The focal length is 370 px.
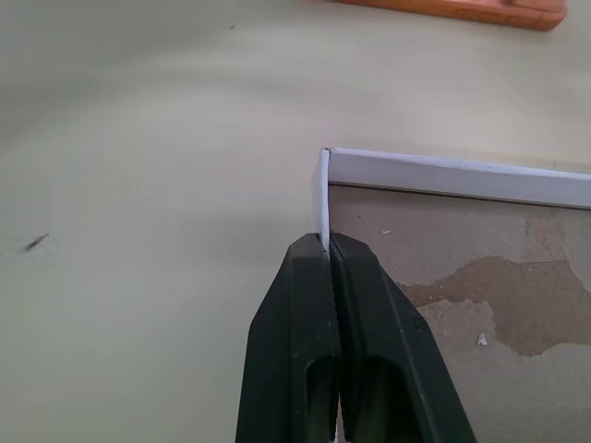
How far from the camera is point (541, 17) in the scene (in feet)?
0.645

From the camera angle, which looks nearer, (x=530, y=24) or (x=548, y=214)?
(x=548, y=214)

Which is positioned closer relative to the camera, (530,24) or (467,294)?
(467,294)

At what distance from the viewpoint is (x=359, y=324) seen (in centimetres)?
6.2

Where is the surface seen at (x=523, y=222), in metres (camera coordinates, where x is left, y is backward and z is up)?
(-0.079, -0.123, -0.001)

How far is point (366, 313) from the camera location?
0.063m

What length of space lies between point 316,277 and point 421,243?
0.053 meters

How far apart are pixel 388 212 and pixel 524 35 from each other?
0.165 meters

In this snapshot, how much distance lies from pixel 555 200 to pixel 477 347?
0.062m

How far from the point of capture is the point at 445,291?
108 mm

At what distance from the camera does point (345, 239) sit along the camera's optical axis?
8.7cm

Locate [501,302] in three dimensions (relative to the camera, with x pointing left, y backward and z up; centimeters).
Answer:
(-6.4, -11.0, -2.5)

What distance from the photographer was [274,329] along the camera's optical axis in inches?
2.52

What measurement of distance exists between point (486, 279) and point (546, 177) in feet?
0.126

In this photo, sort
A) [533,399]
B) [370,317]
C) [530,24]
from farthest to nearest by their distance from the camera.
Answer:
[530,24]
[533,399]
[370,317]

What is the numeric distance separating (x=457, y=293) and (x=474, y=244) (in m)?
0.019

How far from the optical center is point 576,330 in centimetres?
11.2

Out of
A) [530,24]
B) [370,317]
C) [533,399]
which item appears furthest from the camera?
[530,24]

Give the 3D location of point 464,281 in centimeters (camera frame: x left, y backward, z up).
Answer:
(-5.3, -11.0, -1.8)

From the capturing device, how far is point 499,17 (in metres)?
0.194

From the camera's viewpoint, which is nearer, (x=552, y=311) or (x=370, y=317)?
(x=370, y=317)

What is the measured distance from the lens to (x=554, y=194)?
0.402 ft
